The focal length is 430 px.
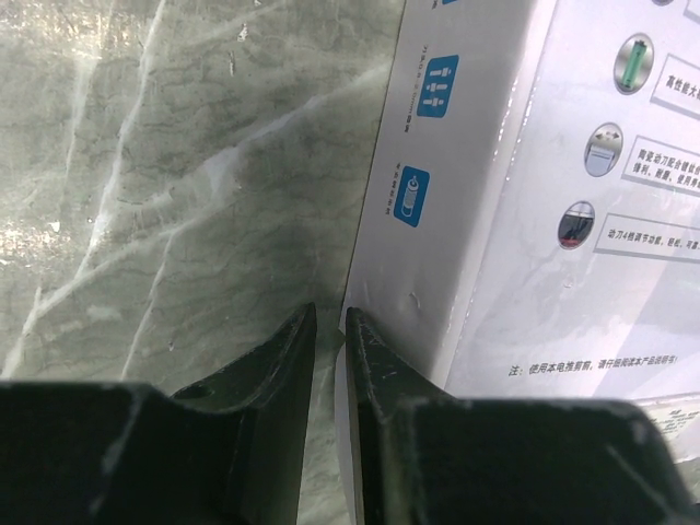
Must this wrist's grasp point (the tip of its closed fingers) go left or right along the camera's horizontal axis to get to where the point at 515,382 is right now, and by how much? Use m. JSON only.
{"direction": "right", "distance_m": 0.059}

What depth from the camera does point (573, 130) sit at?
0.108m

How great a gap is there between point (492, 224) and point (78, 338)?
4.97 inches

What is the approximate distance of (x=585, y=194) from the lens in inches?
4.59

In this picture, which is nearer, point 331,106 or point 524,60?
point 524,60

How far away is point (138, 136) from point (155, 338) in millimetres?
64

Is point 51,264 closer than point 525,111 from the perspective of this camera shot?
No

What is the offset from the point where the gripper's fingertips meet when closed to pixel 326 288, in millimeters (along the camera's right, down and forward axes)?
(-2, -9, 10)

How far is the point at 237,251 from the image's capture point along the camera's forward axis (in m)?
0.141

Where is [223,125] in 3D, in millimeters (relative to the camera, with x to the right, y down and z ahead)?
(-37, -42, 127)

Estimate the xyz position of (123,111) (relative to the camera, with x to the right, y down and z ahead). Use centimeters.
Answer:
(-6.1, -4.2, 11.5)

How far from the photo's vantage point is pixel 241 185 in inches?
5.30

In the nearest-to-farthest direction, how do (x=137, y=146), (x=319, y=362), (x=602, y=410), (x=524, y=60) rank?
(x=602, y=410)
(x=524, y=60)
(x=137, y=146)
(x=319, y=362)

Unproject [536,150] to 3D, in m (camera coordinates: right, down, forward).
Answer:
(0.047, -0.028, 0.105)

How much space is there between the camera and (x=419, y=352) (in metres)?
0.124

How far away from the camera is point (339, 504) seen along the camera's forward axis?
203mm

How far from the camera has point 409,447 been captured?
3.1cm

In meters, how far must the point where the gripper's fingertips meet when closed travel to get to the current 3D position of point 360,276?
0.018

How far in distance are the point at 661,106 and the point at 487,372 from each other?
3.48 inches

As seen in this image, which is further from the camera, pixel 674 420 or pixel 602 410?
pixel 674 420

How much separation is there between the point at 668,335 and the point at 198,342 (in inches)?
6.65

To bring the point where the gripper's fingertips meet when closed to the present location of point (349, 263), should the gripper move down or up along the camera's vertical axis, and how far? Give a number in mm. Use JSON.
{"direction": "up", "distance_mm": 18}

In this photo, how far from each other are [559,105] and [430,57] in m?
0.039

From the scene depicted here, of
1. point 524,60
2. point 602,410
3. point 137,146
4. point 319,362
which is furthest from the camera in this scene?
point 319,362

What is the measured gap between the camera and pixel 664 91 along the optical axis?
0.376ft

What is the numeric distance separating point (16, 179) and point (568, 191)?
14.6cm

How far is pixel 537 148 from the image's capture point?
0.105 meters
